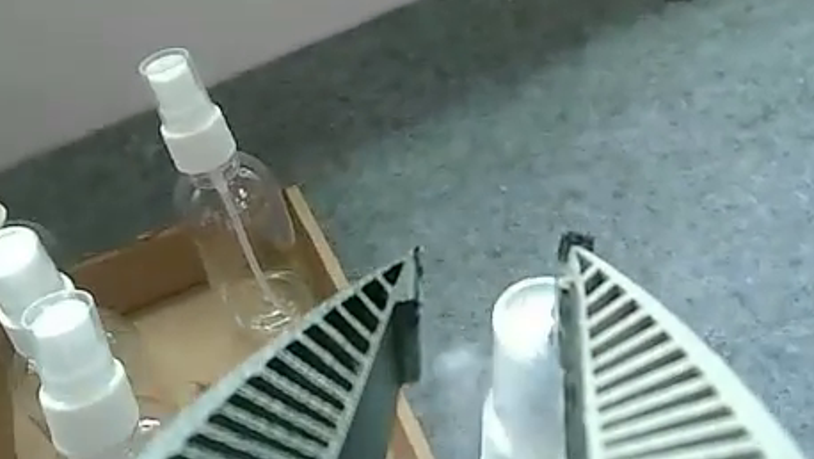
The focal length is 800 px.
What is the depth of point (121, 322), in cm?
36.0
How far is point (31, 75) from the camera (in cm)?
42.2
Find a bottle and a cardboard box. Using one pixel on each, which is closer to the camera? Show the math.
Bottle: pixel (233, 212), depth ≈ 30.7 cm
Cardboard box: pixel (150, 280), depth ≈ 36.9 cm
Depths: 30.7 < 36.9
Closer to the camera: bottle
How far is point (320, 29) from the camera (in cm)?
50.6
